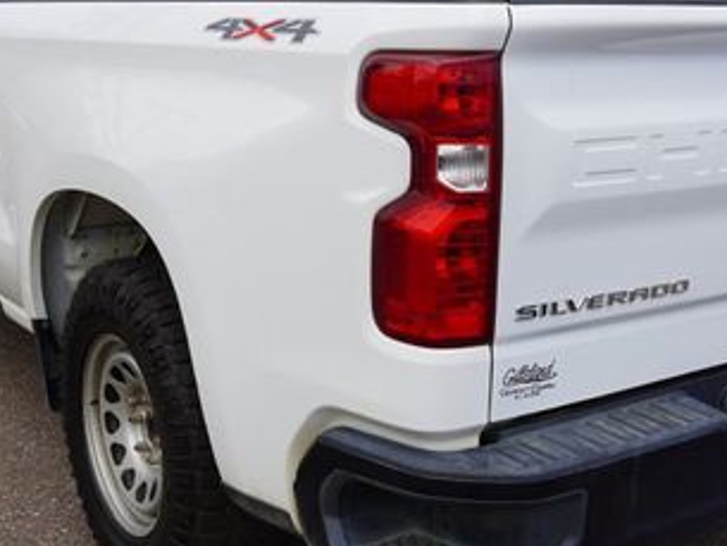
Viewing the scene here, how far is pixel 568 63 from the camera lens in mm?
2163

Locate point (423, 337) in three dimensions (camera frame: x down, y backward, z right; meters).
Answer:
(0.11, -2.14, 0.10)

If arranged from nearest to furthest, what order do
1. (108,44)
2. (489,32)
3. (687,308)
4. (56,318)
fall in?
(489,32) → (687,308) → (108,44) → (56,318)

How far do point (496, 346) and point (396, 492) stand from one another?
31cm

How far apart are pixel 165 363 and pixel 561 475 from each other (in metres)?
0.97

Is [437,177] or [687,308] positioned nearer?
[437,177]

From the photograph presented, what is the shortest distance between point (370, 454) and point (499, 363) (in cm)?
28

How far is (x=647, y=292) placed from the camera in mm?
2367

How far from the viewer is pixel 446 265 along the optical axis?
6.90 feet

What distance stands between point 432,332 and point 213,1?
3.20 feet

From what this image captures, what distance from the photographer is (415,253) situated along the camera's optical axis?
2.10 metres

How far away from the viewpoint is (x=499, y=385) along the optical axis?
2.19 metres

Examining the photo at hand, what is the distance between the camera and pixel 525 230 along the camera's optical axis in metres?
2.16

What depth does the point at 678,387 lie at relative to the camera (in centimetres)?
248

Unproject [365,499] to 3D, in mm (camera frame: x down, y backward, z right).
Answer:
(417, -2289, 4)

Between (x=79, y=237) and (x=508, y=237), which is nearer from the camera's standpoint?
(x=508, y=237)

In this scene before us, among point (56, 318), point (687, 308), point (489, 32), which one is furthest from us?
point (56, 318)

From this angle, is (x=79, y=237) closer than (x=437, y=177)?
No

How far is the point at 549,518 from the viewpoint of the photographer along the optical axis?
2151 mm

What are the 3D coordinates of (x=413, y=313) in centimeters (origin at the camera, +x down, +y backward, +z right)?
(7, -214, 9)

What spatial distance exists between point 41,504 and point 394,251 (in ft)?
6.58

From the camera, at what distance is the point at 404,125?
2.09 meters

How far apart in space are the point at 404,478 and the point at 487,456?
0.49ft
